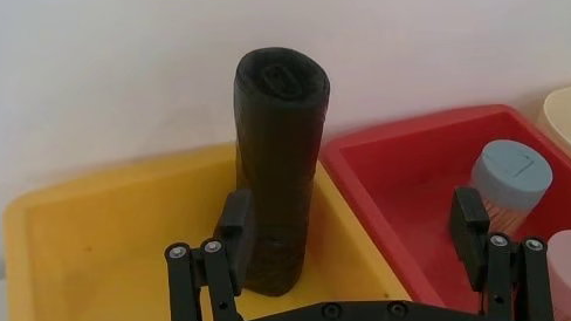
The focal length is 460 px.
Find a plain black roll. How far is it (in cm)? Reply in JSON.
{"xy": [277, 172], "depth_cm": 22.9}
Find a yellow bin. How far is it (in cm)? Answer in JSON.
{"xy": [71, 266], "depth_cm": 29.1}
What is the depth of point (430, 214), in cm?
38.7
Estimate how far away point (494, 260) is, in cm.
14.8
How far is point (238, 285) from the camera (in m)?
0.15
